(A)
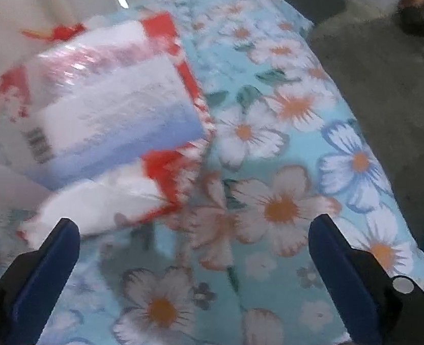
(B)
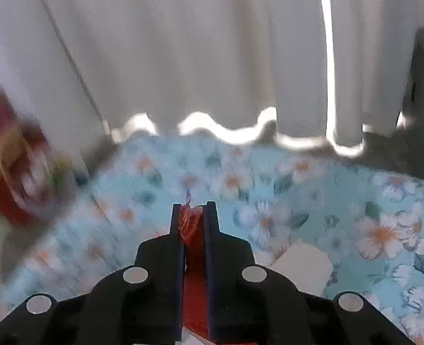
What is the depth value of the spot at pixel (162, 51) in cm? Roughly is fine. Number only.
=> 114
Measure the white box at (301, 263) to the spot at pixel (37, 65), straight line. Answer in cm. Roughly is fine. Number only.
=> 125
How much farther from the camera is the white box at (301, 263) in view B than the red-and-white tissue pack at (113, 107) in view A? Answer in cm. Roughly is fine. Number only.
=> 8
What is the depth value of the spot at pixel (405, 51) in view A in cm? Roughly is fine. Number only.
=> 92
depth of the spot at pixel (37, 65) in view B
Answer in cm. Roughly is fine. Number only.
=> 110
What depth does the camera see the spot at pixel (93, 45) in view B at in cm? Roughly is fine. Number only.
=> 119
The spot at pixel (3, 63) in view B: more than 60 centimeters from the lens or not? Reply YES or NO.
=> YES
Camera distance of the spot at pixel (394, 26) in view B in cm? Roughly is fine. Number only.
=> 76
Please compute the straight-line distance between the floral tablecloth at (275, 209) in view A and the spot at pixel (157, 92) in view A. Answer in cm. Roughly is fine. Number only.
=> 12
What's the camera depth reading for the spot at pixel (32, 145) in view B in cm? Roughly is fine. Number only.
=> 118
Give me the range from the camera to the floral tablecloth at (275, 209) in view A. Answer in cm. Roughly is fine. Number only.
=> 20
